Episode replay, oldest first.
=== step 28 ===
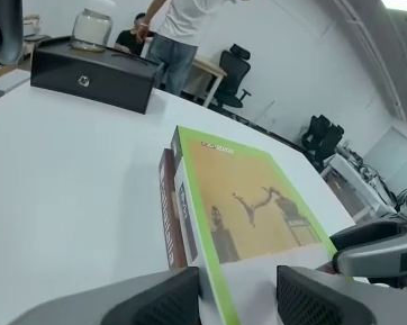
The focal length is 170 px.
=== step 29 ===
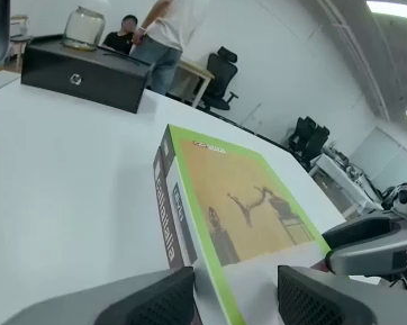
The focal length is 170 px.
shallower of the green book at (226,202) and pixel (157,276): Pixel (157,276)
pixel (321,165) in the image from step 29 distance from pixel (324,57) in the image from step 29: 265.7 centimeters
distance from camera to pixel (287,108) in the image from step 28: 325.9 centimeters
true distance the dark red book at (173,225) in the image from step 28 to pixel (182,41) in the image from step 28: 143.0 centimeters
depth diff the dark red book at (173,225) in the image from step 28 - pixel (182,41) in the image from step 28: -103.9 centimeters
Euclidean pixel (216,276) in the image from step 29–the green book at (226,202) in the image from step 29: 5.4 centimeters
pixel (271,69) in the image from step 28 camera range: 276.6 centimeters
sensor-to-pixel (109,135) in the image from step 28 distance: 24.3 centimeters
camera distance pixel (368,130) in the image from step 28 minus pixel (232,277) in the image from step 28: 352.6 centimeters
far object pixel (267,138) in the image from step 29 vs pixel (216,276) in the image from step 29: Pixel (267,138) in the image from step 29
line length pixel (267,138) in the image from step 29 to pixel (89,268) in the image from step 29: 407.9 centimeters
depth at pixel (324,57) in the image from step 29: 271.6 centimeters
